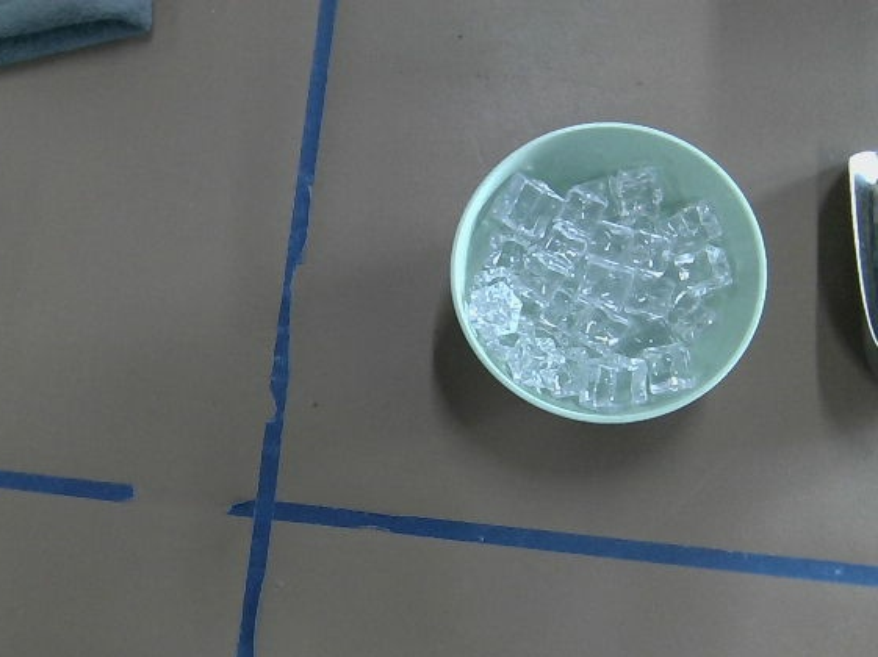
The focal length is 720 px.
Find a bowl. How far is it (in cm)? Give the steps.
Pixel: (567, 157)
Endpoints: (451, 272), (766, 272)
Size in pixels = 766 - 451 = 315 px
Actual size ≈ 13.7 cm
Depth = focal length · actual size / size in pixels = 720 · 13.7 / 315 = 31.3 cm
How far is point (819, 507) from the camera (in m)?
0.35
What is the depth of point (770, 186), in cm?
37.4
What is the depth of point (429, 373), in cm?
38.0
